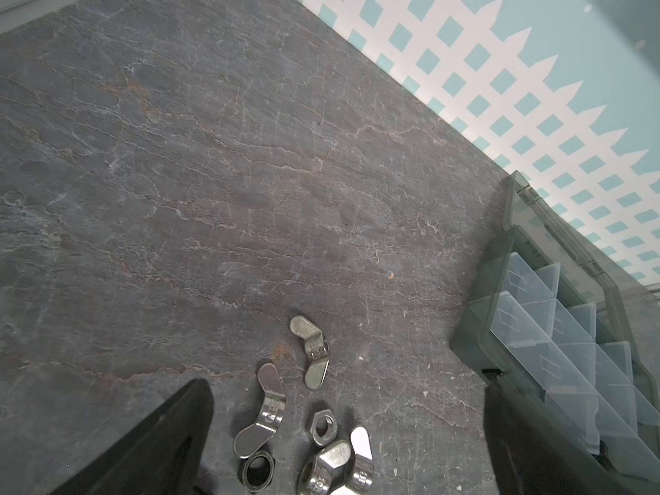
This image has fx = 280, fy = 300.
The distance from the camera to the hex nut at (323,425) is 22.1 cm.
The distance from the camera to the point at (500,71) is 43.8 cm.
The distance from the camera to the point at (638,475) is 32.4 cm.
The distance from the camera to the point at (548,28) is 38.0 cm.
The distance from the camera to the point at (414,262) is 32.8 cm.
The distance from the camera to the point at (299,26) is 40.2 cm.
